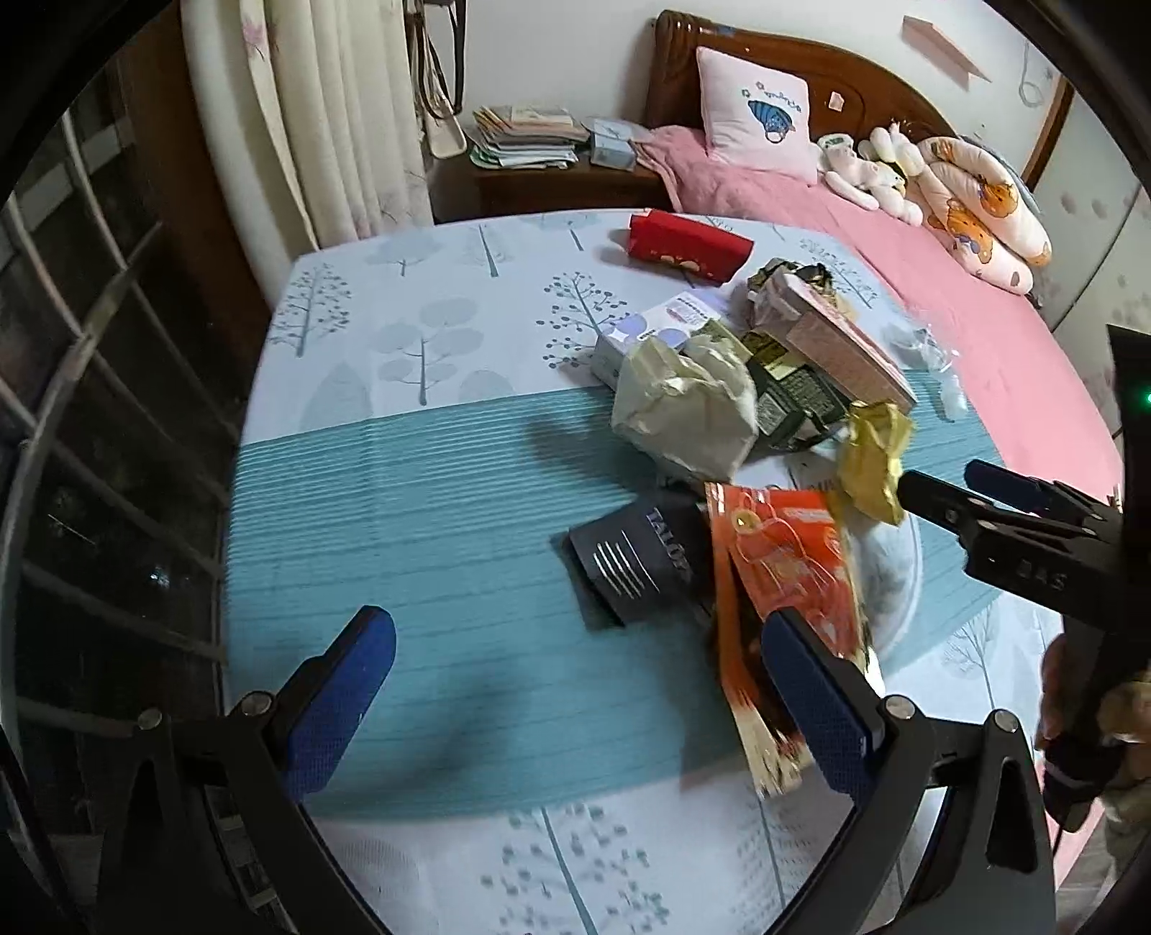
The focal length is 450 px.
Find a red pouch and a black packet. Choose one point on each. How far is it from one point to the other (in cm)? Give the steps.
Red pouch: at (684, 241), depth ≈ 31.5 cm
Black packet: at (634, 554), depth ≈ 21.7 cm
Offset across the image ≈ 24.1 cm
Depth offset = 31.5 - 21.7 = 9.8 cm
Distance = sqrt(offset across the image^2 + depth offset^2) = sqrt(24.1^2 + 9.8^2) = 26.0 cm
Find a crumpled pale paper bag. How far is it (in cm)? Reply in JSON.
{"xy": [684, 410], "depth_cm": 19.6}
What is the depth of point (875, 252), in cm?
74.0
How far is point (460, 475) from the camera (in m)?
0.24
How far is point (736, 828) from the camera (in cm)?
16.0
